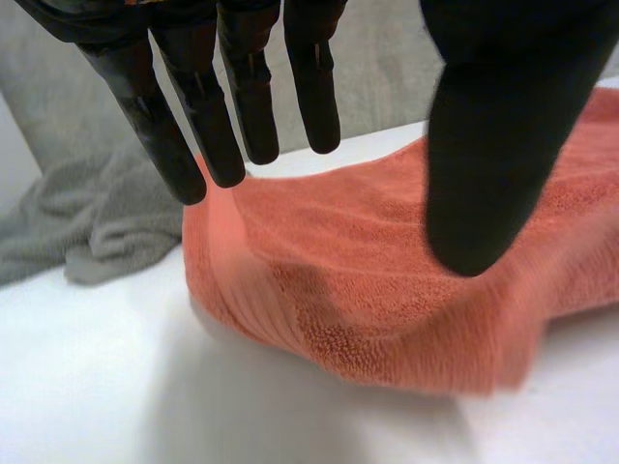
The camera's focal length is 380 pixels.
Checking: how far is the spot at pixel x=69, y=309 from my camera right now, in cm? A rough figure will do. approx. 29cm
Depth estimate for the spot at pixel x=103, y=179, please. Use cm. A rough figure will do. approx. 42cm
Measure how much further back the spot at pixel x=93, y=141 is relative to the spot at pixel x=107, y=372. Use cm. A rough figure will do. approx. 39cm
Which object, the spot at pixel x=185, y=413 or the spot at pixel x=87, y=312, has more distance to the camera? the spot at pixel x=87, y=312
Looking at this photo, what's the depth of the spot at pixel x=590, y=375, in cm? A rough figure will do. approx. 16cm
How far is the spot at pixel x=103, y=179 away from the spot at pixel x=590, y=375, in cm? A rough figure will do. approx. 45cm
How far is the spot at pixel x=185, y=413 from the spot at pixel x=87, y=312, in cm? A rough figure will do. approx. 15cm
